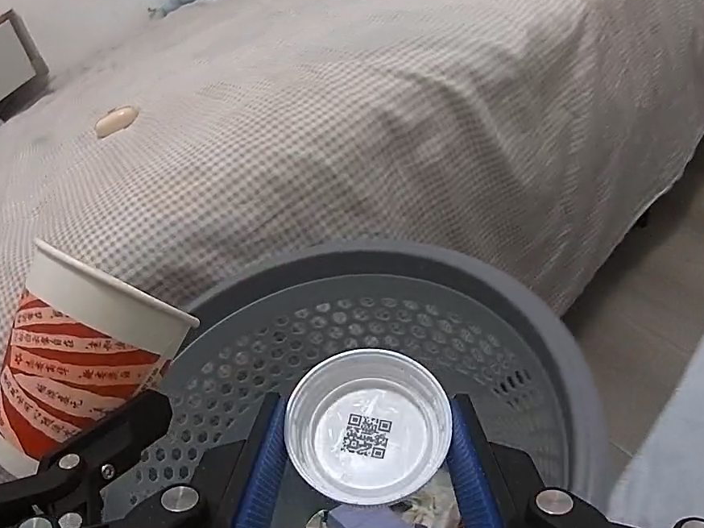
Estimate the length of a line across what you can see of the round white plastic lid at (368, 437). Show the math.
Physical size ≈ 4.0 cm
Opposite edges: (368, 349), (368, 505)
Size in pixels = 505 - 349 = 156 px
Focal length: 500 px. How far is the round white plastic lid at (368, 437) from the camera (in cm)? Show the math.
Depth = focal length * physical size / size in pixels = 500 * 4.0 / 156 = 12.8 cm
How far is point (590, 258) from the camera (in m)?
0.627
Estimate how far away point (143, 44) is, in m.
0.979
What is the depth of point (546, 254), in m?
0.554
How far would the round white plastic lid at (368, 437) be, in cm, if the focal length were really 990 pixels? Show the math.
Depth = focal length * physical size / size in pixels = 990 * 4.0 / 156 = 25.4 cm
